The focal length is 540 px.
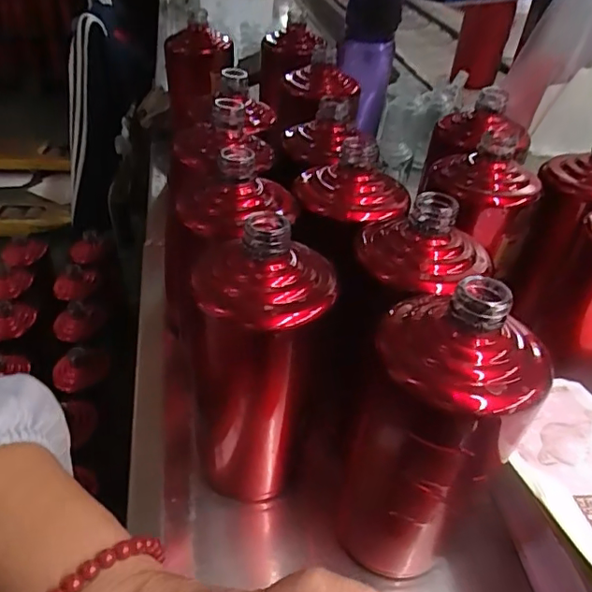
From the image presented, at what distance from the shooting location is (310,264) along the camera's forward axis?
1.007 feet

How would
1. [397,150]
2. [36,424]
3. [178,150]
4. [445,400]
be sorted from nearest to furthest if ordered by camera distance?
[445,400]
[36,424]
[178,150]
[397,150]

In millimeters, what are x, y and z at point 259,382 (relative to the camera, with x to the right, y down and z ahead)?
(-24, 56, 341)

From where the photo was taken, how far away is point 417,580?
0.340 meters

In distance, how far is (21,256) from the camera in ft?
3.119

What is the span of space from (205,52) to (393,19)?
23.0 centimetres

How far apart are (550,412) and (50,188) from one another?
2.215 metres

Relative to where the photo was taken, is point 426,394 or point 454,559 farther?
point 454,559

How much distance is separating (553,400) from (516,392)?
6.04 inches

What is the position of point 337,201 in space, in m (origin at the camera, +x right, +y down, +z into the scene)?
(0.027, -0.063, 0.381)

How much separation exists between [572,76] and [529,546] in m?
0.394

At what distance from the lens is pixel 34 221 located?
5.925ft

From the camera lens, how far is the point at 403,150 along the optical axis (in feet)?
2.193

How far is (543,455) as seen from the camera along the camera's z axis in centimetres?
34.5

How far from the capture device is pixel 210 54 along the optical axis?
671 mm

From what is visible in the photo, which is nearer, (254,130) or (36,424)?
(36,424)

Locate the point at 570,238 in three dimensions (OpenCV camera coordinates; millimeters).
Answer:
(198, -40, 414)

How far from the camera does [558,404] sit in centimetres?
37.2

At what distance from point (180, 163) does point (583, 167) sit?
31.6 centimetres

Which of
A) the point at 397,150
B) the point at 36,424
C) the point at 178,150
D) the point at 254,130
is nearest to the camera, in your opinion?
the point at 36,424

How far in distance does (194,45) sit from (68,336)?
1.428 ft

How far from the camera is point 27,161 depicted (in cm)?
220.1

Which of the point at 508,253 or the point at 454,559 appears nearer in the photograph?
the point at 454,559
